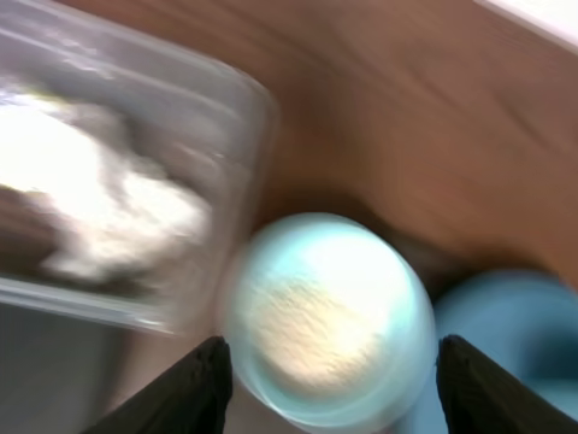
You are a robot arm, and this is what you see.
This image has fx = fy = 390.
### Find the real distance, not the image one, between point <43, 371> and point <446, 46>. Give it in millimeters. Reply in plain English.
I'd say 399 mm.

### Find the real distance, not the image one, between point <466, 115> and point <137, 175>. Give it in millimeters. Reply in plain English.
I'd say 278 mm.

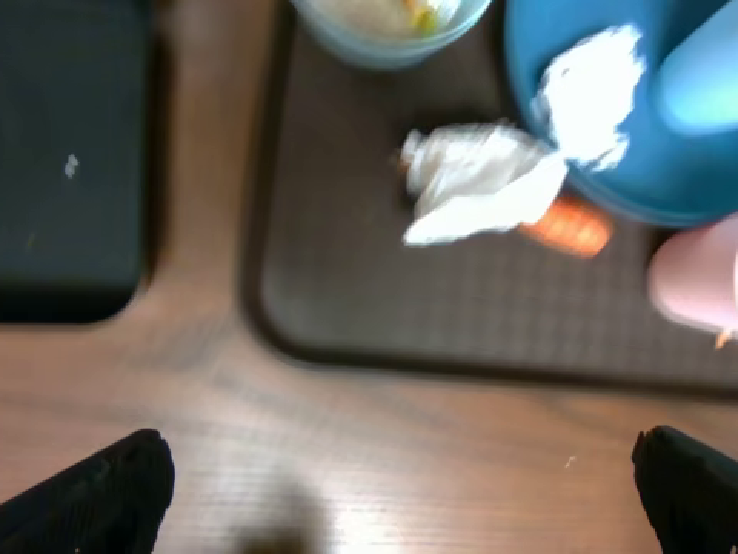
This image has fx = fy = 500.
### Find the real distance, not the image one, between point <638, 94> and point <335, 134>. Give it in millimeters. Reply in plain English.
I'd say 198 mm.

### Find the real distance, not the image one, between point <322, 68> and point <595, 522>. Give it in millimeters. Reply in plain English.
I'd say 324 mm.

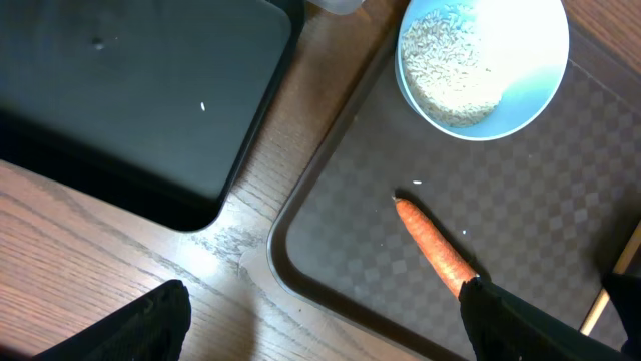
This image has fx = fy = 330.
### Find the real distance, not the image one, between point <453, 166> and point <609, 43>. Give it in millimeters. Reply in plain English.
I'd say 166 mm.

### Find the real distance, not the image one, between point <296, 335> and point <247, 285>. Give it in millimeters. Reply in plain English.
I'd say 66 mm.

